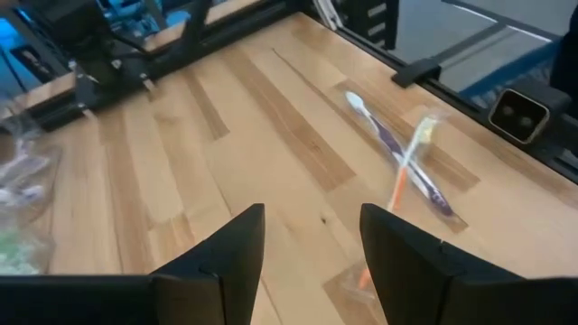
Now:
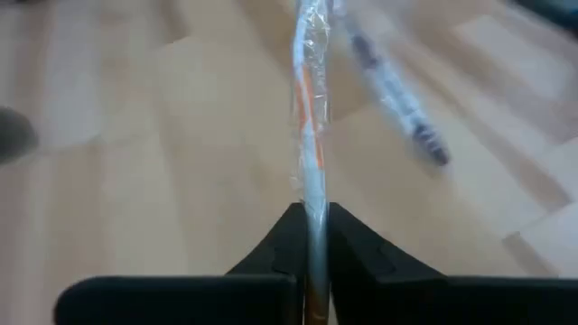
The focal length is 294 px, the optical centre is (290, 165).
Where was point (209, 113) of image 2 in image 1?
[253, 190]
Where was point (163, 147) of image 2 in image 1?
[228, 216]
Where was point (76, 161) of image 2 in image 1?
[174, 230]
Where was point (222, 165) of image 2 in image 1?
[267, 224]
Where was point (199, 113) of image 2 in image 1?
[246, 191]
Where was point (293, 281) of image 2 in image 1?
on the gripper
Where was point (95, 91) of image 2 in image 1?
[173, 181]
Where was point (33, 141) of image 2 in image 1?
[142, 219]
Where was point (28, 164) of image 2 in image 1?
[143, 235]
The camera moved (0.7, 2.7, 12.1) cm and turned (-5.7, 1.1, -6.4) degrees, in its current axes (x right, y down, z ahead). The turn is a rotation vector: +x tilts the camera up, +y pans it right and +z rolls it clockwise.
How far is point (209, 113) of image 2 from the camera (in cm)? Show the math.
In image 1: (253, 190)
Lens distortion: small
With the camera's turn undone = (253, 190) rotated by (5.7, -1.1, 6.4) degrees = (246, 156)
Parallax in y = 156 - 113 = 43 px
Pixels from centre = 156 - 165 = -9 px
Depth = (focal length * move down - pixels from centre * move ahead) / parallax = (294 * 2.7 - (-9) * 12.1) / 43 = (793.8 - (-108.9)) / 43 = 902.7 / 43 = 21.0 cm
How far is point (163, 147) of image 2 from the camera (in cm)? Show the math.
In image 1: (228, 216)
Lens distortion: small
With the camera's turn undone = (228, 216) rotated by (5.7, -1.1, 6.4) degrees = (219, 179)
Parallax in x = 219 - 163 = 56 px
Pixels from centre = 219 - 290 = -71 px
Depth = (focal length * move right - pixels from centre * move ahead) / parallax = (294 * 0.7 - (-71) * 12.1) / 56 = (205.8 - (-859.1)) / 56 = 1064.9 / 56 = 19.0 cm
